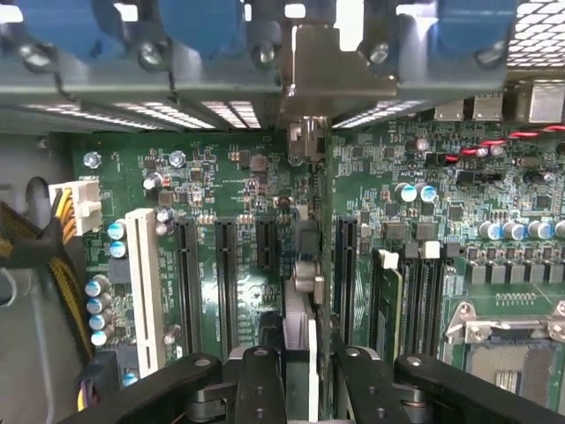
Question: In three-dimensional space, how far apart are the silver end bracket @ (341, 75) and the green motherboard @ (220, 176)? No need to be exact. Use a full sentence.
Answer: The distance of the silver end bracket @ (341, 75) from the green motherboard @ (220, 176) is about 117mm.

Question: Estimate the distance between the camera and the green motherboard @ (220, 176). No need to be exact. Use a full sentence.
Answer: Looking through the camera, the green motherboard @ (220, 176) is about 174mm away.

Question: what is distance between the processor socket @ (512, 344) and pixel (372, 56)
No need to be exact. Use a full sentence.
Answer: The real-world distance between the processor socket @ (512, 344) and pixel (372, 56) is approximately 197mm.

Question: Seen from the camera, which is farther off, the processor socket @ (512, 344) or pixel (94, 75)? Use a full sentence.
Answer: Comparing how far the processor socket @ (512, 344) and pixel (94, 75) are from the camera, the farther is the processor socket @ (512, 344).

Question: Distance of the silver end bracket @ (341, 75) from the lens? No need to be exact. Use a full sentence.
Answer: The range from the camera to the silver end bracket @ (341, 75) is 64mm.

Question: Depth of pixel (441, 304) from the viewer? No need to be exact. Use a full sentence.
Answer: Along the camera's viewing axis, pixel (441, 304) is 185mm out.

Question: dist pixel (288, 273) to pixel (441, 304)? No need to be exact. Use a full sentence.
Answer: The distance of pixel (288, 273) from pixel (441, 304) is about 84mm.

